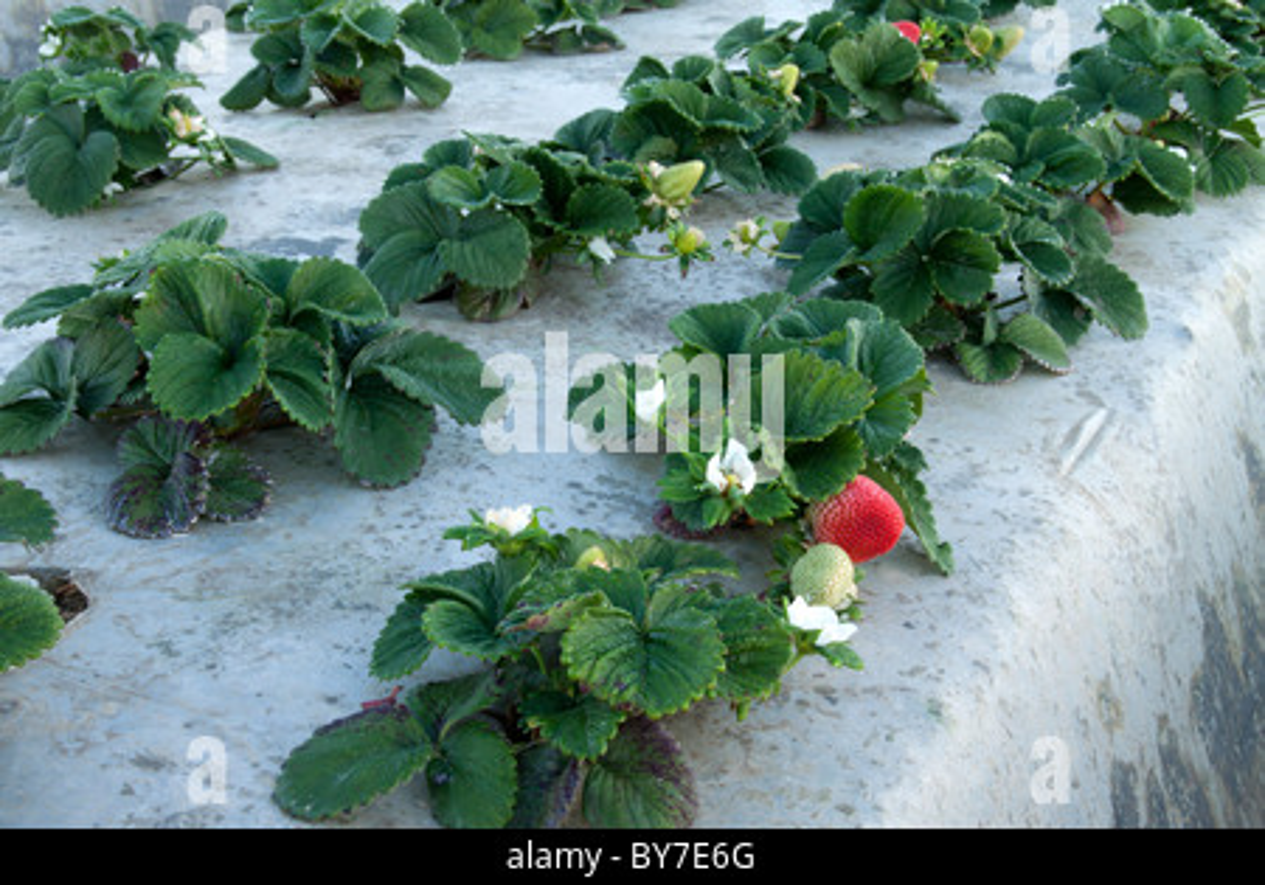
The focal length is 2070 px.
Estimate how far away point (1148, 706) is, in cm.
102.3
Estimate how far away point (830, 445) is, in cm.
96.0
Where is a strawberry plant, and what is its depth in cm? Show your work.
Position in the image: (558, 684)
Edges: (282, 768), (850, 605)
Apparent size = sqrt((850 - 282)^2 + (768 - 605)^2) = 591 px
Actual size: about 23.7 cm
Distance = focal length * actual size / apparent size = 2070 * 23.7 / 591 = 83.0 cm
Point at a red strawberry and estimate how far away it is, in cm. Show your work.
Position in the image: (858, 521)
Edges: (808, 515), (903, 521)
Apparent size = sqrt((903 - 808)^2 + (521 - 515)^2) = 95 px
Actual size: about 4.4 cm
Distance = focal length * actual size / apparent size = 2070 * 4.4 / 95 = 95.9 cm
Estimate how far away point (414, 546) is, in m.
0.997
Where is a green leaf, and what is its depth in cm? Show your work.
Position in the image: (645, 656)
Edges: (563, 653), (721, 656)
Apparent size = sqrt((721 - 563)^2 + (656 - 653)^2) = 158 px
Actual size: about 6.2 cm
Distance = focal length * actual size / apparent size = 2070 * 6.2 / 158 = 81.2 cm
